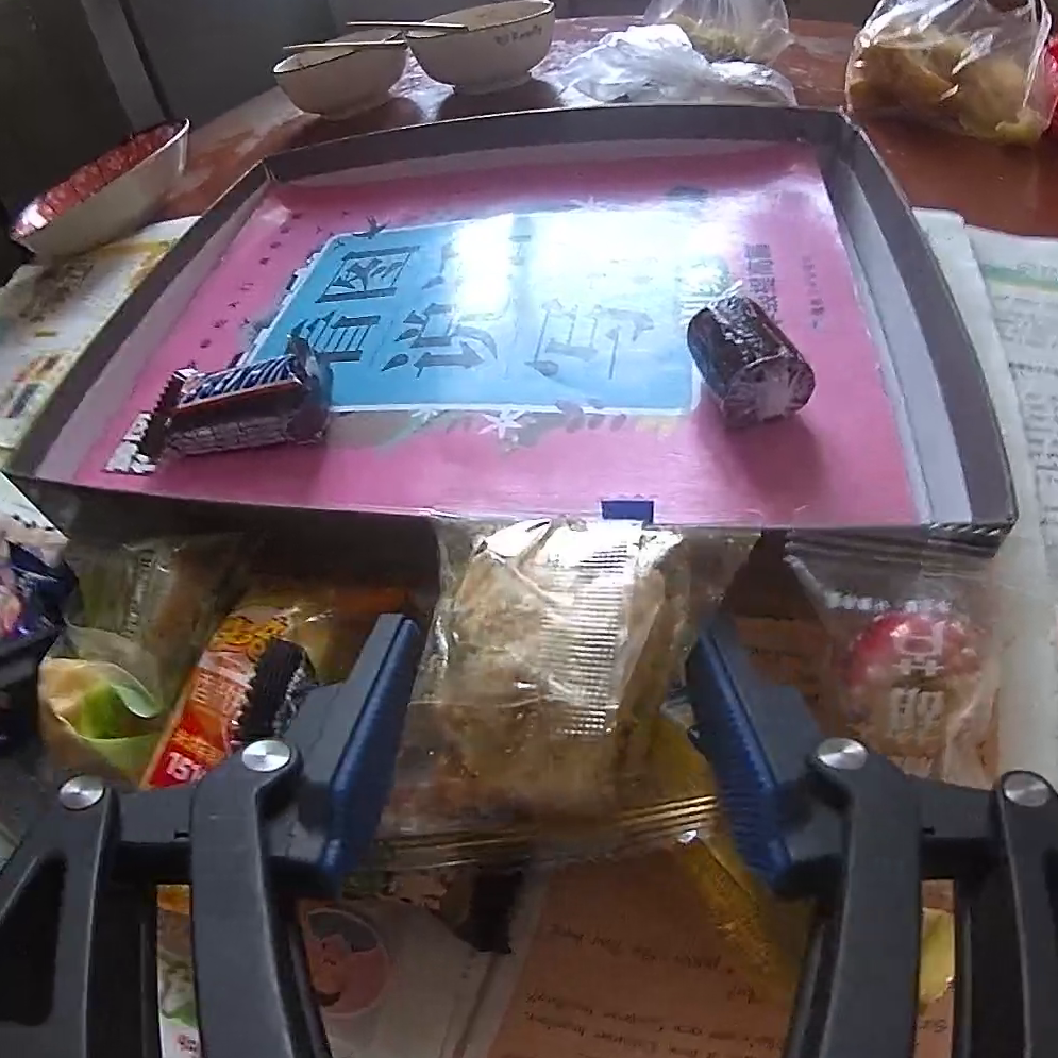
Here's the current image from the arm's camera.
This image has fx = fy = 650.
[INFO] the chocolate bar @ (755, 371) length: 3.6 centimetres
